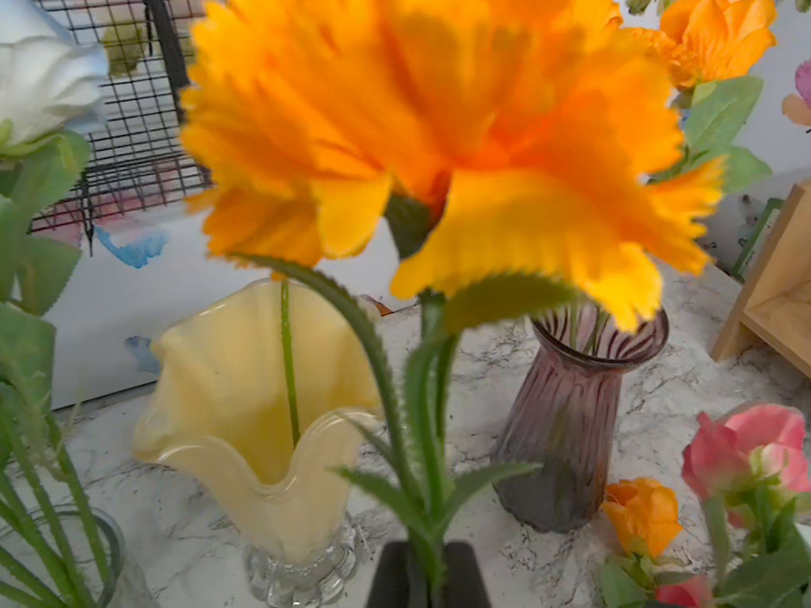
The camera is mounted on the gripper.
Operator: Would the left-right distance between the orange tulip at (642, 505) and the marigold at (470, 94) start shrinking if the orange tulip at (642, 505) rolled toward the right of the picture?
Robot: no
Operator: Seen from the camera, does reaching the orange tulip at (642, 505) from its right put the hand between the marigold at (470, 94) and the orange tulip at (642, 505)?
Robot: no
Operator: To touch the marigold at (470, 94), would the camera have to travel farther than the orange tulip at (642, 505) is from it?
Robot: no
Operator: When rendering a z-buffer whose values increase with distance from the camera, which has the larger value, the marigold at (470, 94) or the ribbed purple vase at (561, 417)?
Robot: the ribbed purple vase
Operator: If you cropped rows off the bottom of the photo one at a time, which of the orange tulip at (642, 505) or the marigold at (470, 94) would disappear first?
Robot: the orange tulip
